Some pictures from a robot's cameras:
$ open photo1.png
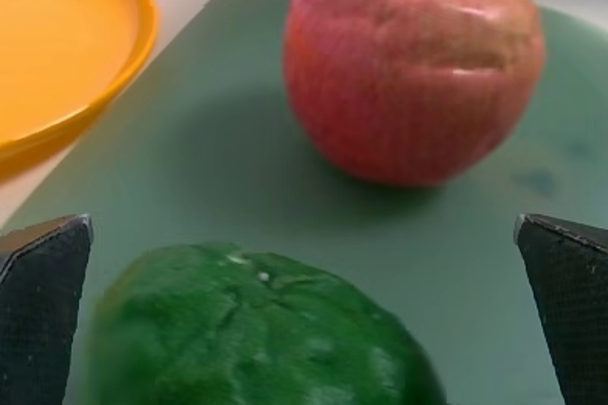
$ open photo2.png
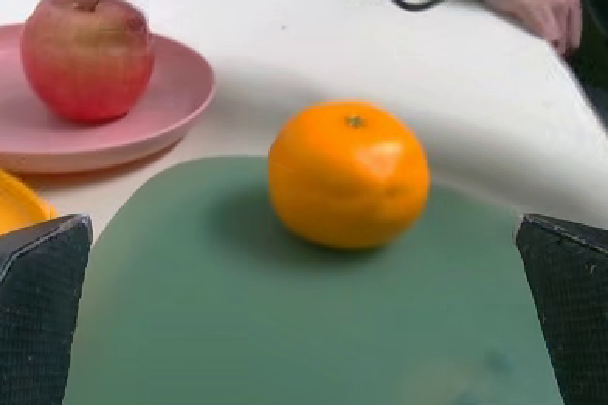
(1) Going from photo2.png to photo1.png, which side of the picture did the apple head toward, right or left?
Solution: Right.
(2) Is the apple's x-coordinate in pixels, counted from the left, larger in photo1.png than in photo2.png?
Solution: Yes.
